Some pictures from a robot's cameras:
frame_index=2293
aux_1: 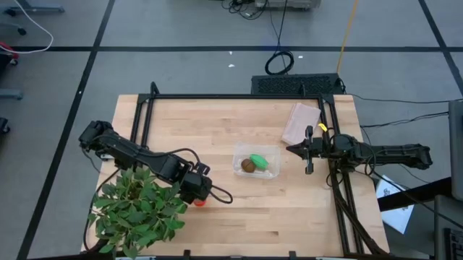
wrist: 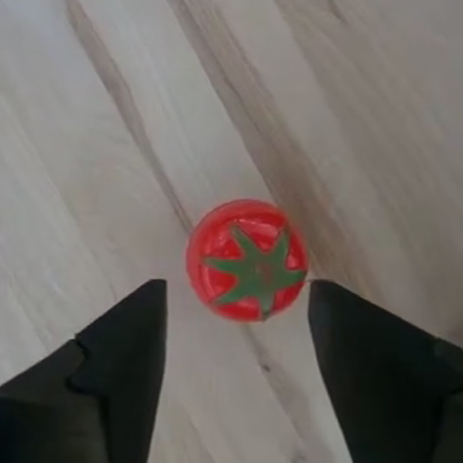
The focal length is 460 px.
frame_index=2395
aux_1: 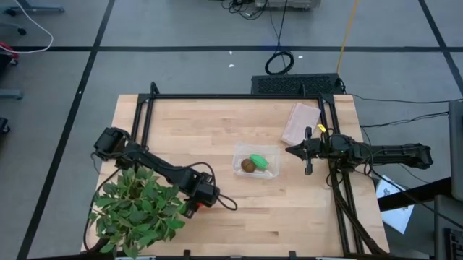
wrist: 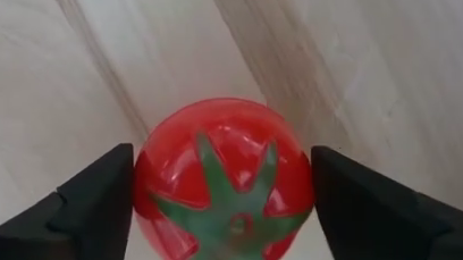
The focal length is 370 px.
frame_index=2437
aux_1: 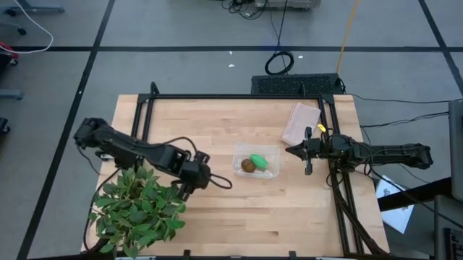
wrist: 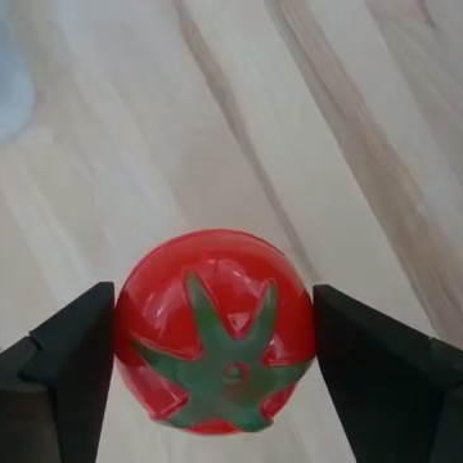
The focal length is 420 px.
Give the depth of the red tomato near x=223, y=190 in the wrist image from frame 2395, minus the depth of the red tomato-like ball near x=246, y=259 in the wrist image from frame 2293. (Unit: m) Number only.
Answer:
-0.102
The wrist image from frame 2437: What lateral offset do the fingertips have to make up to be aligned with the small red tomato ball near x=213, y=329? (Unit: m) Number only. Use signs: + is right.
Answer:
-0.004
